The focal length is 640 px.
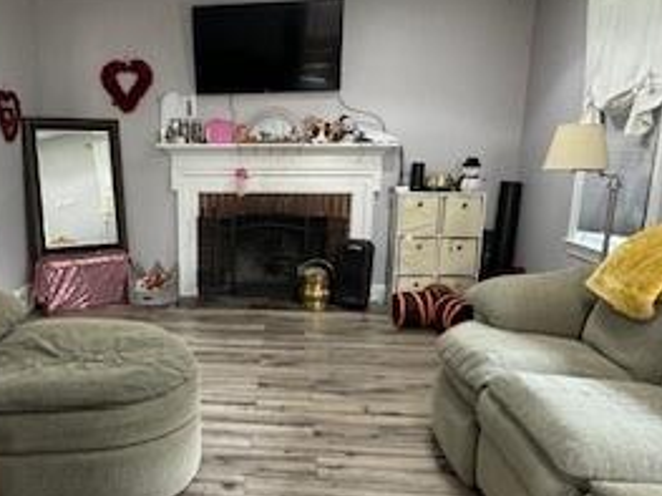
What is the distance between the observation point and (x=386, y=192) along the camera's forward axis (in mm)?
5488

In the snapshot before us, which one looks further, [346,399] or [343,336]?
[343,336]

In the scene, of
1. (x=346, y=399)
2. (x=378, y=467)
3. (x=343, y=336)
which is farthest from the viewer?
(x=343, y=336)

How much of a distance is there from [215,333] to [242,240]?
1280 millimetres

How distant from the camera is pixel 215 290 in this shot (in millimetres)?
5495

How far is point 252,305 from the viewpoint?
518 cm

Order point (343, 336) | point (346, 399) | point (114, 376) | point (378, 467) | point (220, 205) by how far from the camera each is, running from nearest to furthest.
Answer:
point (114, 376), point (378, 467), point (346, 399), point (343, 336), point (220, 205)

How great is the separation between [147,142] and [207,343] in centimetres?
202

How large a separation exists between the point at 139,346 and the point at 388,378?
69.0 inches

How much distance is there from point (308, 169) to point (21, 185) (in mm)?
2252

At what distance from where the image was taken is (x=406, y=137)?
5489mm

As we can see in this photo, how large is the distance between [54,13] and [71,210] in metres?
1.60

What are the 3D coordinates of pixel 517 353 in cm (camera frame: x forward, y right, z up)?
(260, 66, -42)

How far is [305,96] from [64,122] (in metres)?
1.94

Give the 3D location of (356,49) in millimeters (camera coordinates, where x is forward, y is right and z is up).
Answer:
(5332, 115, 1522)

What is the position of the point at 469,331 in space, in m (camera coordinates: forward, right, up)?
(2.86, 0.54, -0.37)

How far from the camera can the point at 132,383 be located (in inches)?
80.0

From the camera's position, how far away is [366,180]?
17.5ft

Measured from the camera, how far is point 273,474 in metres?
2.51

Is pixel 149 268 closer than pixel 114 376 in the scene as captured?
No

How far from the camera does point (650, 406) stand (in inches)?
83.5

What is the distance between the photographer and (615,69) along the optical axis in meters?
3.99

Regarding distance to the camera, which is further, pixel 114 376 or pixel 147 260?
pixel 147 260
